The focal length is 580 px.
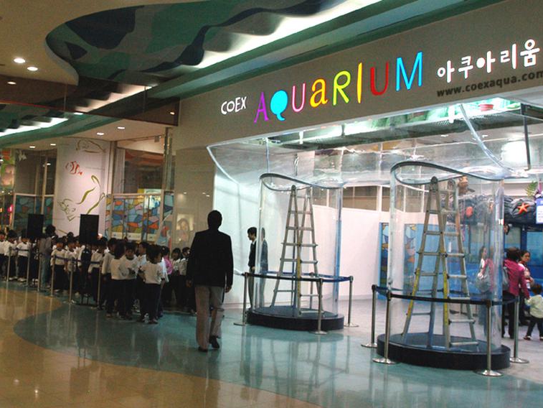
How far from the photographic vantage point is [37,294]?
483 inches

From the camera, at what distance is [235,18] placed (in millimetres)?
7646

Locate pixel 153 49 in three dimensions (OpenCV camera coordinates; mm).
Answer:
(-1781, -2329, 8818)

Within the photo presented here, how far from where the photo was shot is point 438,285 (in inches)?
295

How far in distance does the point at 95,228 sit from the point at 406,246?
7295mm

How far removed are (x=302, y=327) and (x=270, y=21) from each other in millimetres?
4585

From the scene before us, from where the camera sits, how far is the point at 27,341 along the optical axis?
23.3ft

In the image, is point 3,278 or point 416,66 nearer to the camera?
point 416,66

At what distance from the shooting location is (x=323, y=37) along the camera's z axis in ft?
25.3

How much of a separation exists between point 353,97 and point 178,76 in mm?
4075

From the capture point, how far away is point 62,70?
957 centimetres

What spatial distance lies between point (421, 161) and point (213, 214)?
107 inches

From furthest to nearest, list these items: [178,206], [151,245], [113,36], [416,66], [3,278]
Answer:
[3,278] → [178,206] → [151,245] → [113,36] → [416,66]

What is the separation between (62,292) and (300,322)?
623 cm

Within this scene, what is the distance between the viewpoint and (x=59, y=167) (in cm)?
1695

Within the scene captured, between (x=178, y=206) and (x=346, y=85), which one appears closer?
(x=346, y=85)

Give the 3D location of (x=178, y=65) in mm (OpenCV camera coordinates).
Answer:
(-1582, -2342, 9882)

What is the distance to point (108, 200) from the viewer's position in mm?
17301

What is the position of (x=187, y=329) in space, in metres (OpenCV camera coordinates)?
(-1.25, 1.87, 8.70)

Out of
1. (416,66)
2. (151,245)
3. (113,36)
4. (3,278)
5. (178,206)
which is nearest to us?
(416,66)

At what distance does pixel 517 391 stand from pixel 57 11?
668cm

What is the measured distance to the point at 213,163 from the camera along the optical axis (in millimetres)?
10978
